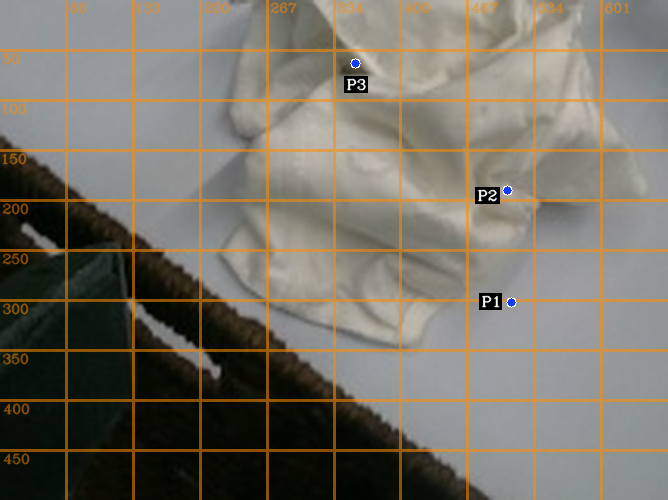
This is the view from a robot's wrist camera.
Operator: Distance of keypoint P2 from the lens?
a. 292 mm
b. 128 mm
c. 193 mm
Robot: a
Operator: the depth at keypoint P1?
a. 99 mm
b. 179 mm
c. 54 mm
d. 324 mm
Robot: d
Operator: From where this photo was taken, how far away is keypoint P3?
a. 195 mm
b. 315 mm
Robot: b
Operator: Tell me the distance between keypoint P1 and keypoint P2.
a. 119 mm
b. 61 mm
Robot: b
